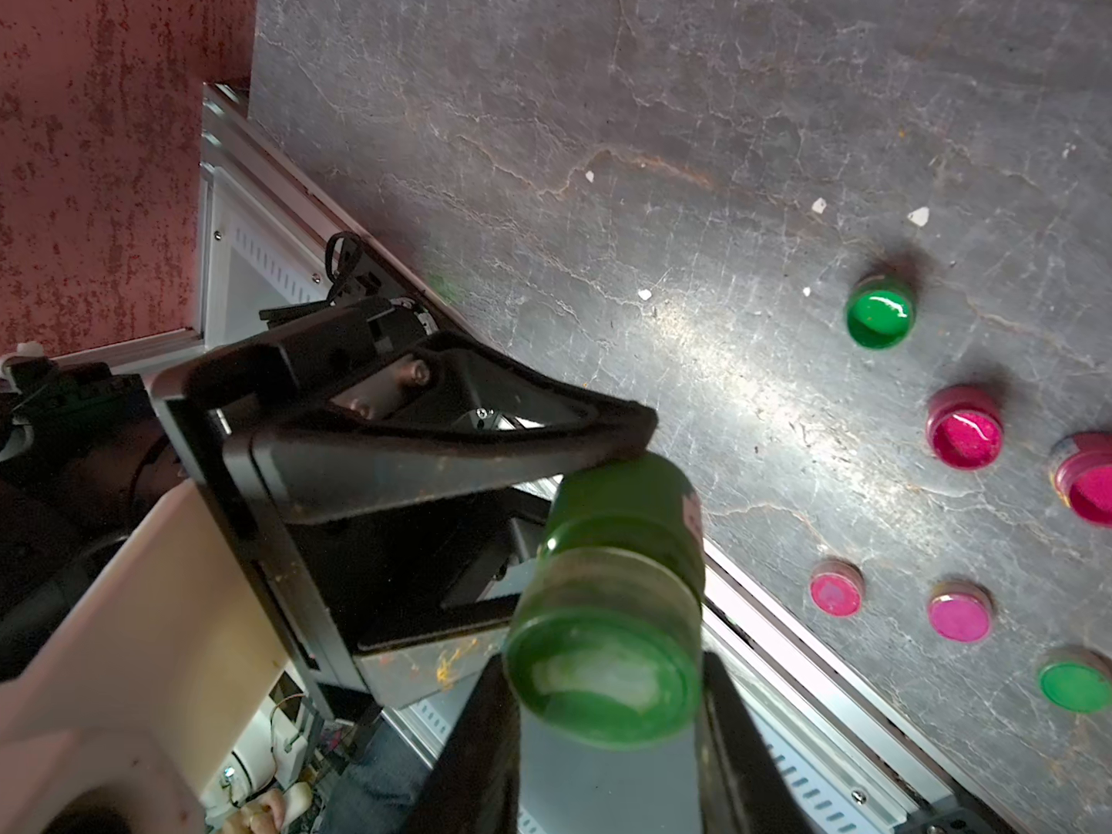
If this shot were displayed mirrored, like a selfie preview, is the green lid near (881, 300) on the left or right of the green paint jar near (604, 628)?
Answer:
left
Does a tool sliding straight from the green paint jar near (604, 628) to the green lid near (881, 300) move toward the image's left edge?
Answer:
no
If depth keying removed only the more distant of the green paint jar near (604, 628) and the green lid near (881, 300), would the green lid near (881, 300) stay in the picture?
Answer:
no
